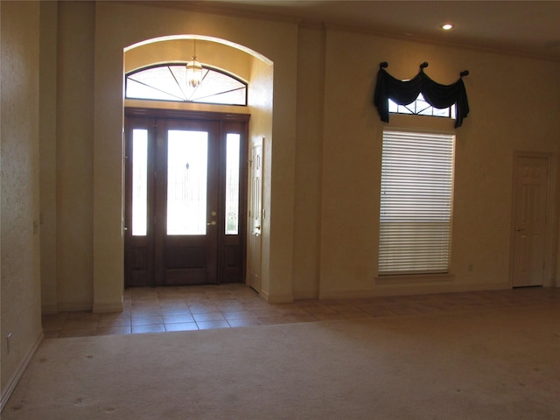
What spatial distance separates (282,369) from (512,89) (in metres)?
5.51

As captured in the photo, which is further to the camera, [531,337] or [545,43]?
[545,43]

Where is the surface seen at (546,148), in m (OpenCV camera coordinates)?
(4.10, -0.95, 6.93)

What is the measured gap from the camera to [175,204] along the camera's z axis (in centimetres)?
642

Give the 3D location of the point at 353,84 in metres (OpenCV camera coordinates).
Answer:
(0.96, -1.64, 5.89)

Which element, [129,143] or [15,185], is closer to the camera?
[15,185]

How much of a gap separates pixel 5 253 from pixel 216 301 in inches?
117

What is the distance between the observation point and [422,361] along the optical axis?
382 cm

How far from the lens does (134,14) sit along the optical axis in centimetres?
501

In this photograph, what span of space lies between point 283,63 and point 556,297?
5011 millimetres

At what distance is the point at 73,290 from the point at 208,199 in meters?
2.22

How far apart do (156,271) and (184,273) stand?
15.5 inches

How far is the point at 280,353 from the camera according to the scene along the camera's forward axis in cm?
394

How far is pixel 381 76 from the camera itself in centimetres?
592

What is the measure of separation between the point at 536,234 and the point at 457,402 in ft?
15.9

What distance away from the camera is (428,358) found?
3910mm

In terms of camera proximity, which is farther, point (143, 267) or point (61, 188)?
point (143, 267)

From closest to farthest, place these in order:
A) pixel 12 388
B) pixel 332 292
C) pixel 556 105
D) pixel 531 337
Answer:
pixel 12 388
pixel 531 337
pixel 332 292
pixel 556 105

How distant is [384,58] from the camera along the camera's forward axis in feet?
19.7

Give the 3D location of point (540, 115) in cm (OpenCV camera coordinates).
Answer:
(396, -145, 686)

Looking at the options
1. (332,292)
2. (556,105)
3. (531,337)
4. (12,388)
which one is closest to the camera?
(12,388)

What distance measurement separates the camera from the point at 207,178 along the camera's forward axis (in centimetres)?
652

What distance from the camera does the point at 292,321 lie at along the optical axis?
16.0 feet
